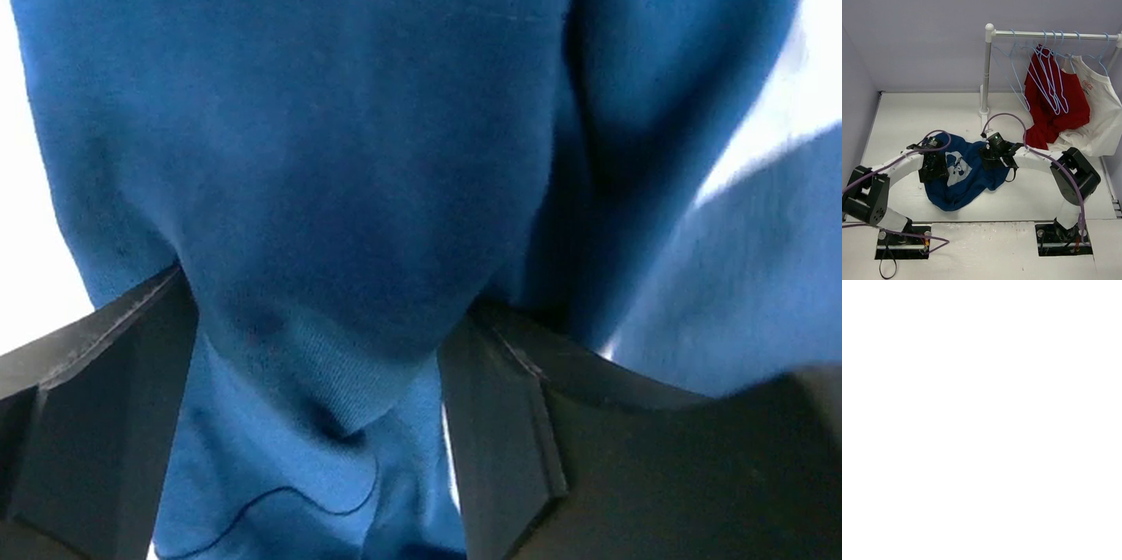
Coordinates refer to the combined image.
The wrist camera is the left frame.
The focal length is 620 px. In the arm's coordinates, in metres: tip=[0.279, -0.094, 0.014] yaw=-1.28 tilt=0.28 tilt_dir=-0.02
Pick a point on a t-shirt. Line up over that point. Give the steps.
T-shirt: at (312, 133)
Where the gripper would land: (312, 275)
Error right in the image ≈ 0.000 m
Error up in the image ≈ 0.048 m
Image right, in the arm's axes = (cos(yaw), sin(yaw)) = (cos(-1.28), sin(-1.28)) = (0.287, -0.958)
Image up, in the arm's axes = (-sin(yaw), cos(yaw)) = (0.958, 0.287)
Move = error right × image right + error up × image up = 0.000 × (0.287, -0.958) + 0.048 × (0.958, 0.287) = (0.046, 0.014) m
Target = tip + move = (0.279, -0.094) + (0.046, 0.014) = (0.325, -0.080) m
Distance to move = √(0.046² + 0.014²) = 0.048 m
Lined up before moving (within 0.02 m)? 0.048 ≥ 0.02, so no
